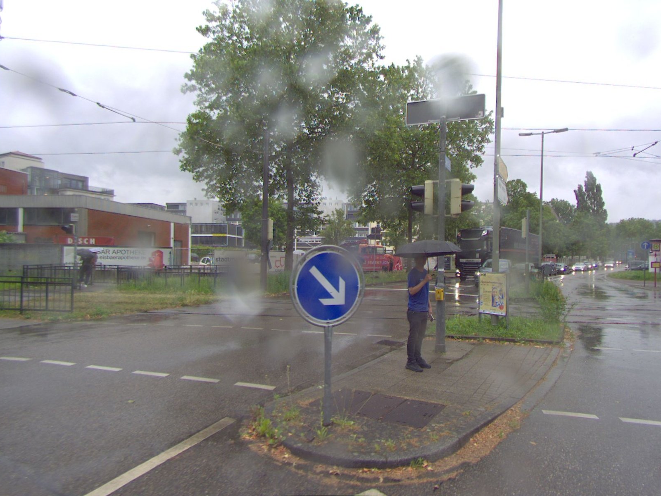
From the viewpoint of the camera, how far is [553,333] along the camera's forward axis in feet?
27.6

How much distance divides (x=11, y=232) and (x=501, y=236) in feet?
96.8

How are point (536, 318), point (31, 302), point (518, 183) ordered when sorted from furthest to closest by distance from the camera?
point (518, 183) > point (31, 302) > point (536, 318)

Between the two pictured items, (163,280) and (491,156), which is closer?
(491,156)

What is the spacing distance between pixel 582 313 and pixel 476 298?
5.70 metres

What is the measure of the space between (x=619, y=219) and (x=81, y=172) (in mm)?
34874

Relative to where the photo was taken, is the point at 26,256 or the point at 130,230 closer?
the point at 26,256

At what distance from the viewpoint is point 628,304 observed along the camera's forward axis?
29.9 meters

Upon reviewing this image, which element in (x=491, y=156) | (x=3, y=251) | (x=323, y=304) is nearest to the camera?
(x=323, y=304)

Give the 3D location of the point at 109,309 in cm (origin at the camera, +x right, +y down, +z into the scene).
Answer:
(-600, 162, 1102)

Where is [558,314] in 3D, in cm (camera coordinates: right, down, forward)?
(545, 153, 973)

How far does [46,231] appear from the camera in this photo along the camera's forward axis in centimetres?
2655

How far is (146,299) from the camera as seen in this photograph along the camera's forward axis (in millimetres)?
13369

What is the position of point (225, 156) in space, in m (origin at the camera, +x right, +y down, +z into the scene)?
(-5.44, -4.54, 21.05)

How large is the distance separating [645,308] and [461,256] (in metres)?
13.5

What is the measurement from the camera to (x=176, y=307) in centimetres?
1351

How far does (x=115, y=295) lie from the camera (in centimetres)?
1404

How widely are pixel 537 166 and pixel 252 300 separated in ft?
72.5

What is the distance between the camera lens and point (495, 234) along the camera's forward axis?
8.73 meters

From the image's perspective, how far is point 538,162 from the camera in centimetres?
2161

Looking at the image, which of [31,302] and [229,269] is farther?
[229,269]

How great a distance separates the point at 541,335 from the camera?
8097 millimetres

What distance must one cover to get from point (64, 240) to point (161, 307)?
15.7 meters
